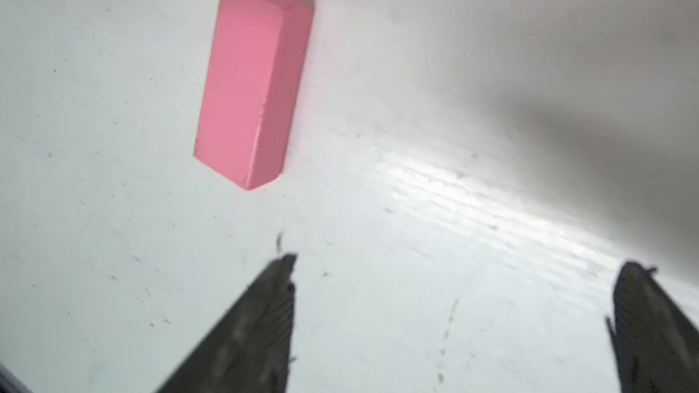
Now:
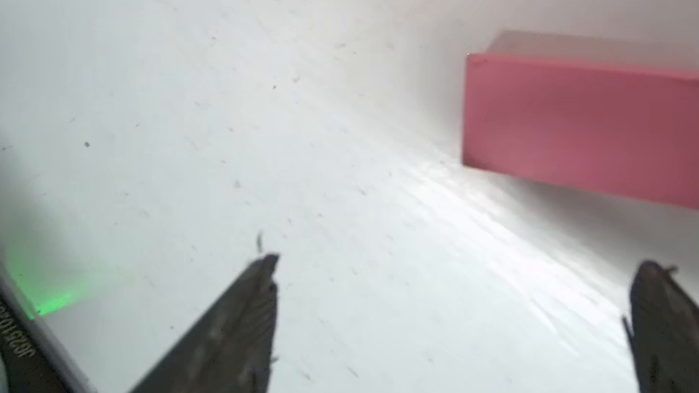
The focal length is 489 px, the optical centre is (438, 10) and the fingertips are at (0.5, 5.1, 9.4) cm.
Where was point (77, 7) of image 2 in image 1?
out of view
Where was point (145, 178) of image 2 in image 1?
out of view
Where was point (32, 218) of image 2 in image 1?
out of view
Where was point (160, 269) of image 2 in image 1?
[20, 244]
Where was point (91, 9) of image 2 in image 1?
out of view
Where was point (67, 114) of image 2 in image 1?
out of view
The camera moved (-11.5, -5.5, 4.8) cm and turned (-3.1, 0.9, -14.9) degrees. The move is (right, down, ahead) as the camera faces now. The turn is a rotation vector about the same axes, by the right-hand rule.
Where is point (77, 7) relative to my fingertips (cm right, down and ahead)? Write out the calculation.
Match in image 1: out of view, so can't triangulate
Depth: about 20.6 cm
Right of the camera = (x - centre x) * depth / focal length = (77 - 438) * 20.6 / 489 = -15.2 cm
Down from the camera = (y - centre y) * depth / focal length = (7 - 10) * 20.6 / 489 = -0.1 cm
Offset = (right, down, depth) - fingertips = (-15.2, -0.1, 20.6) - (0.5, 5.1, 9.4) = (-15.7, -5.2, 11.2) cm
Between the fingers? no
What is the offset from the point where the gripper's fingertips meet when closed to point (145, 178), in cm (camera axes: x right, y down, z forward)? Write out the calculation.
Match in image 1: out of view, so can't triangulate
Depth: about 18.8 cm
Right of the camera: about -11.3 cm
Down from the camera: about 6.0 cm
Offset = (right, down, depth) - fingertips = (-11.3, 6.0, 18.8) - (0.5, 5.1, 9.4) = (-11.8, 0.9, 9.4) cm
Between the fingers? no
